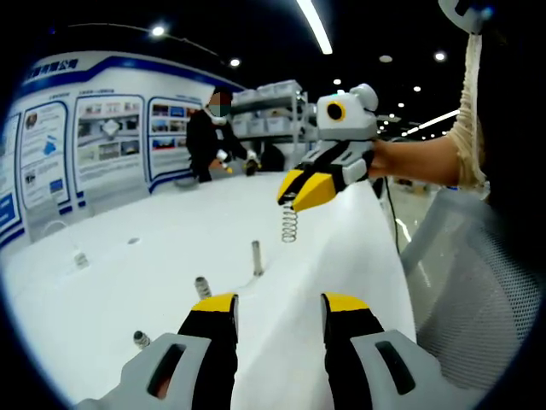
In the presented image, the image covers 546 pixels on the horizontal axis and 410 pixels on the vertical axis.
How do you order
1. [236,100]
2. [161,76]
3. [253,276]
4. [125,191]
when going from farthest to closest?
[236,100] > [161,76] > [125,191] > [253,276]

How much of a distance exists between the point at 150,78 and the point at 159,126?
0.713 m

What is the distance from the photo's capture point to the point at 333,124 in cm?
21.2

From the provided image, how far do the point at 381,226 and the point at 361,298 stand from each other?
29.2 centimetres

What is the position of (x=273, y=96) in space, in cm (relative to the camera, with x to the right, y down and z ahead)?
(-3.3, -161.6, 223.6)

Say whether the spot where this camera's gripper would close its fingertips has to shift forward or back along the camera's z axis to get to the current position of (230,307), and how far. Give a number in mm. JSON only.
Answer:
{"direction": "back", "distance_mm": 30}

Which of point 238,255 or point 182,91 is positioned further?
point 182,91

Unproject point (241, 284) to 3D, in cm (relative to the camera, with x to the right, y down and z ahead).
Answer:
(-5.2, 11.4, 25.3)

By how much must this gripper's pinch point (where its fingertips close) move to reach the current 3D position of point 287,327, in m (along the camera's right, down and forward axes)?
(0.011, 0.078, 0.061)

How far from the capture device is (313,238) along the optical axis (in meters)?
0.394

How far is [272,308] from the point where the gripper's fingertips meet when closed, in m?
0.114

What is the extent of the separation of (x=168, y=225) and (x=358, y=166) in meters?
0.512

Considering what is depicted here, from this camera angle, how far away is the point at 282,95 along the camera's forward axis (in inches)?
85.57

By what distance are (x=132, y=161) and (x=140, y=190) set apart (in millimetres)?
1140

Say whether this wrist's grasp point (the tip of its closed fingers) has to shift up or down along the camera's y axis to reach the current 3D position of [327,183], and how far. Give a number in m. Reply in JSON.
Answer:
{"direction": "up", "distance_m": 0.084}

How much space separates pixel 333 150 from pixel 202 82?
9.885 ft

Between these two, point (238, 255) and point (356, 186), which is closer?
point (238, 255)

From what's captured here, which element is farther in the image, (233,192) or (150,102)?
(150,102)

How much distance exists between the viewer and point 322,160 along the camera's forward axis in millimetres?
218

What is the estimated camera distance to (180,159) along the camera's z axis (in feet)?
7.169

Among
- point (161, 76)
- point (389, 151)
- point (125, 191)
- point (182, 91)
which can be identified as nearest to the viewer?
point (389, 151)

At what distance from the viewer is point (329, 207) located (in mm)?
611

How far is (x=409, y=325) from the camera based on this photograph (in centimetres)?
14.3

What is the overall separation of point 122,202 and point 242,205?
2.507ft

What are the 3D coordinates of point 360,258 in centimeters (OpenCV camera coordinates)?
(15.8, 9.2, 30.4)

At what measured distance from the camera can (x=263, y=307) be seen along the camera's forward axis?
210 mm

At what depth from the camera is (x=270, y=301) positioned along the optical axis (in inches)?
8.61
